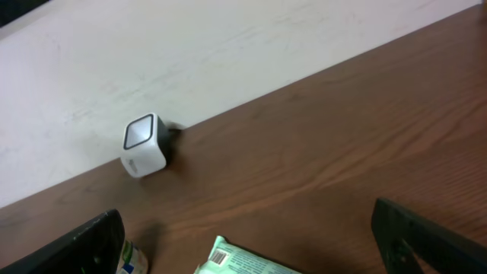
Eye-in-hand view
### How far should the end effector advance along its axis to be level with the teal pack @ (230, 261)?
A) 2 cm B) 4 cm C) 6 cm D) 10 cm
D

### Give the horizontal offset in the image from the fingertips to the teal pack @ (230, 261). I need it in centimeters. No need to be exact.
1 cm left

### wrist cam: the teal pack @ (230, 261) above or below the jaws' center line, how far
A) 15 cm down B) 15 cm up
A

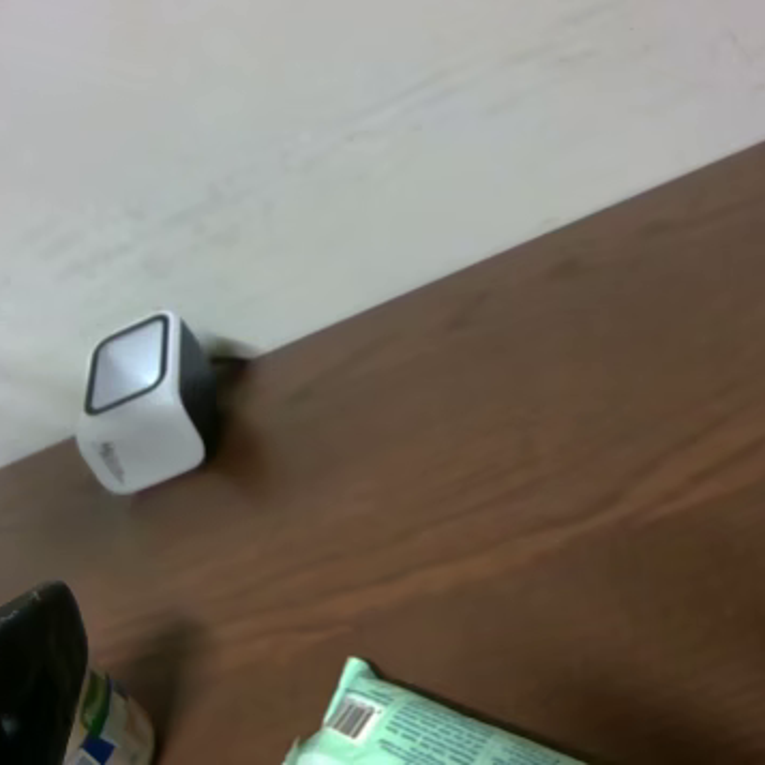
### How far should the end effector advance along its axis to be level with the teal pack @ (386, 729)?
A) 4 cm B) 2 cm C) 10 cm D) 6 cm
C

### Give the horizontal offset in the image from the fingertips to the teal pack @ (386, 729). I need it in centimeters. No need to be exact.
1 cm left

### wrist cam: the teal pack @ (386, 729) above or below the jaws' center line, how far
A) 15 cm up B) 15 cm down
B

